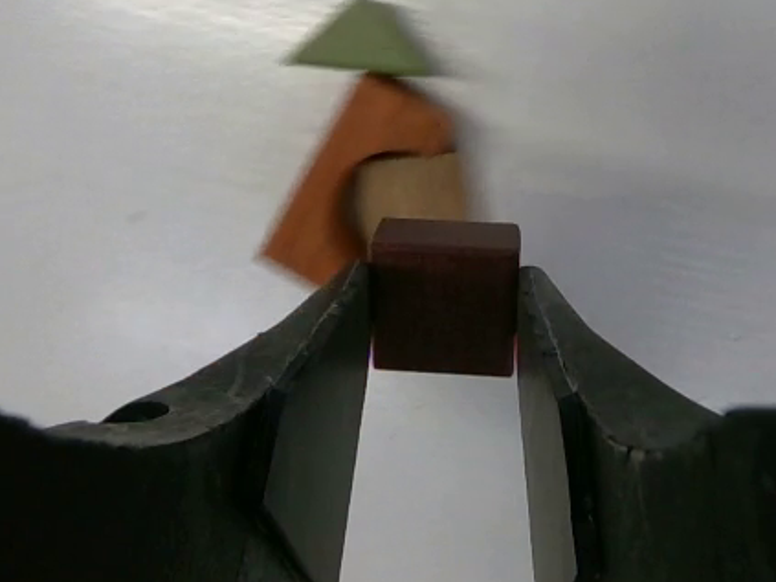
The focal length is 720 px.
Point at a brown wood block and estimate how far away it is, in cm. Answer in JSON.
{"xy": [395, 186], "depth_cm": 21.0}
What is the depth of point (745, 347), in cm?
23.2
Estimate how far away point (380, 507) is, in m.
0.25
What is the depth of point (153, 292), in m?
0.23
